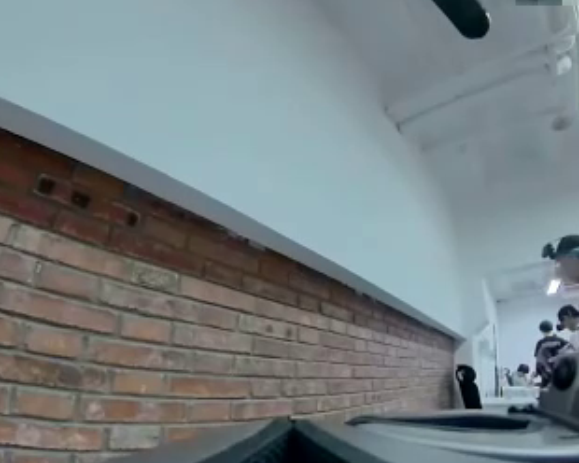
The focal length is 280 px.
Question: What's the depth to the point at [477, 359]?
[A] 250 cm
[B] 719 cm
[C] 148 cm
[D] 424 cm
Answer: A

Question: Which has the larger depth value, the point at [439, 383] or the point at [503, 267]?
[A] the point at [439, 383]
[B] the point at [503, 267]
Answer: B

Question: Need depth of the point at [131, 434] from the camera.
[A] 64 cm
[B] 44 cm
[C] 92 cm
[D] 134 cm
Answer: B

